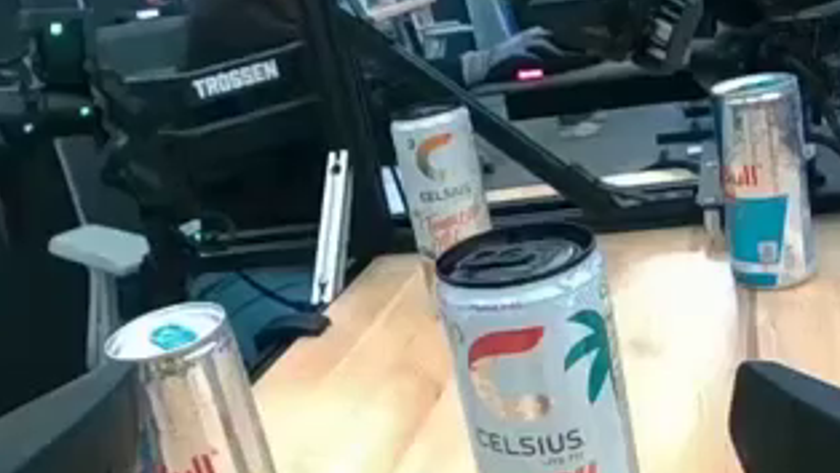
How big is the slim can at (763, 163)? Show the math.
Physical size: about 14.0 cm
Endpoints: (754, 75), (777, 287)
Size in the image = sqrt((777 - 754)^2 + (287 - 75)^2) = 213 px
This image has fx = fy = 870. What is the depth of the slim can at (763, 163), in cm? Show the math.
Depth = focal length * physical size / size in the image = 870 * 14.0 / 213 = 57.2 cm
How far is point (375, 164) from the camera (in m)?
0.815
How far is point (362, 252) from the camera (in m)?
0.837
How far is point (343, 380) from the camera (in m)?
0.599
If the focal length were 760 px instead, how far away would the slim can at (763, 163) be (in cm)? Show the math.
Depth = focal length * physical size / size in the image = 760 * 14.0 / 213 = 50.0 cm
